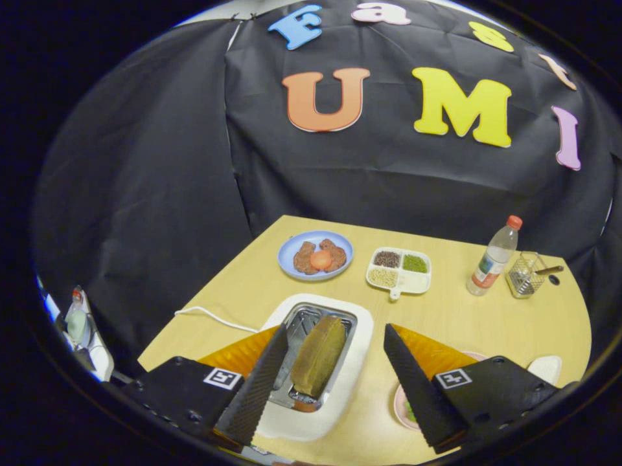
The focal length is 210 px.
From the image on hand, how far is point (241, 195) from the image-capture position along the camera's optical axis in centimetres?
88.0

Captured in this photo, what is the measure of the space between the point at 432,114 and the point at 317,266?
0.665 metres

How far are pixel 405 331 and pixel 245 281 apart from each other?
1.507 ft

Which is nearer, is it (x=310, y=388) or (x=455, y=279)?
(x=310, y=388)

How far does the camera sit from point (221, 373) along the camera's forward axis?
0.068m

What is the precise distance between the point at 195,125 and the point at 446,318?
1.012 metres

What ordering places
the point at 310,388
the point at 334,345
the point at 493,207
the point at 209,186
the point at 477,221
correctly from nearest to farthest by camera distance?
the point at 310,388, the point at 334,345, the point at 493,207, the point at 477,221, the point at 209,186

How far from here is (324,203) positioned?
0.823 m

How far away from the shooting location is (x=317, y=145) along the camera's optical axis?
2.297 ft

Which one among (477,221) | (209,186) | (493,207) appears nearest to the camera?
(493,207)

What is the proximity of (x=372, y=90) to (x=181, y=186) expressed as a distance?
0.775 m

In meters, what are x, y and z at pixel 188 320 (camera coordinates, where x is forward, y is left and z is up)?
(0.396, 0.307, -0.233)

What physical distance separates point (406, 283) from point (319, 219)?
0.517 metres

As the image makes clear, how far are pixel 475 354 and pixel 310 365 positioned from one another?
1.191ft

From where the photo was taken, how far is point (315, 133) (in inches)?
26.65

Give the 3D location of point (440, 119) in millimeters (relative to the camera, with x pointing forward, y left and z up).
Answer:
(489, -408, 445)

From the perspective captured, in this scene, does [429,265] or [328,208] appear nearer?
[429,265]

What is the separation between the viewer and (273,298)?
45.1 centimetres

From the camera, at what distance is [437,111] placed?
0.478 metres

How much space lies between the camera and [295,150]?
72.8 cm

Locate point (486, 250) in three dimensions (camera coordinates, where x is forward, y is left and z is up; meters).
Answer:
(0.326, -0.370, -0.043)

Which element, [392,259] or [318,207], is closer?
[392,259]

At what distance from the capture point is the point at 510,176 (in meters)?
0.451
